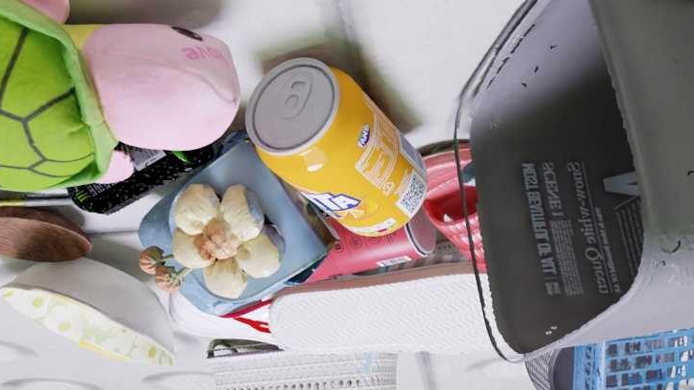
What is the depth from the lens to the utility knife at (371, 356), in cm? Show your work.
Edges: (375, 269), (372, 372)
Actual size across the line of sight ≈ 10.6 cm
Size in the image = sqrt((375 - 372)^2 + (372 - 269)^2) = 103 px
Focal length ≈ 870 px
Distance from the camera = focal length * actual size / size in the image = 870 * 10.6 / 103 = 89.5 cm
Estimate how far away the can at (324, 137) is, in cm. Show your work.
Edges: (264, 75), (409, 220)
Actual size across the line of sight ≈ 14.2 cm
Size in the image = sqrt((409 - 264)^2 + (220 - 75)^2) = 205 px
Distance from the camera = focal length * actual size / size in the image = 870 * 14.2 / 205 = 60.3 cm
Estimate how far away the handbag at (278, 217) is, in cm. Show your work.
Edges: (182, 178), (281, 289)
Actual size across the line of sight ≈ 11.5 cm
Size in the image = sqrt((281 - 182)^2 + (289 - 178)^2) = 149 px
Distance from the camera = focal length * actual size / size in the image = 870 * 11.5 / 149 = 67.1 cm
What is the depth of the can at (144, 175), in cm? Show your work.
Edges: (84, 211), (218, 141)
Actual size across the line of sight ≈ 11.0 cm
Size in the image = sqrt((218 - 84)^2 + (211 - 141)^2) = 151 px
Distance from the camera = focal length * actual size / size in the image = 870 * 11.0 / 151 = 63.4 cm
